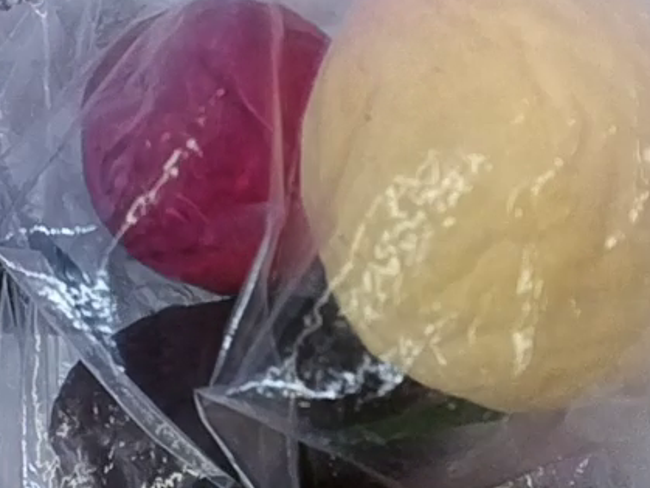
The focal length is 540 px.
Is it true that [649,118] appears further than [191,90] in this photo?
No

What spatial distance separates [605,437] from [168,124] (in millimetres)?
123

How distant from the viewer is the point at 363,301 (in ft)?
0.290

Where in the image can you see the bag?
(269, 462)

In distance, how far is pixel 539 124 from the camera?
82 mm

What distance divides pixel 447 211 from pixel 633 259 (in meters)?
0.034

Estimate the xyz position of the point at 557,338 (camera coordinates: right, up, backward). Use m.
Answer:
(0.038, -0.015, -0.081)

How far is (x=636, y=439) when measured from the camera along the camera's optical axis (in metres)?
0.108

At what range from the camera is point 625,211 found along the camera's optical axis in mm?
81

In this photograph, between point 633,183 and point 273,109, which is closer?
point 633,183

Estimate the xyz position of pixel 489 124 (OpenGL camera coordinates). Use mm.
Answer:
(27, 20, -85)

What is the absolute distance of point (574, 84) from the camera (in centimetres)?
8.3

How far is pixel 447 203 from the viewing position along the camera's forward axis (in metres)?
0.085

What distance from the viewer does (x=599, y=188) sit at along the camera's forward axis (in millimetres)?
81

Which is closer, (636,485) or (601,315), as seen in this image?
(601,315)

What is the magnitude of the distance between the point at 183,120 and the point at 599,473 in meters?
0.127

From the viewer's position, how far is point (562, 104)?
0.083 m

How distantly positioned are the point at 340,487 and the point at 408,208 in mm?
53
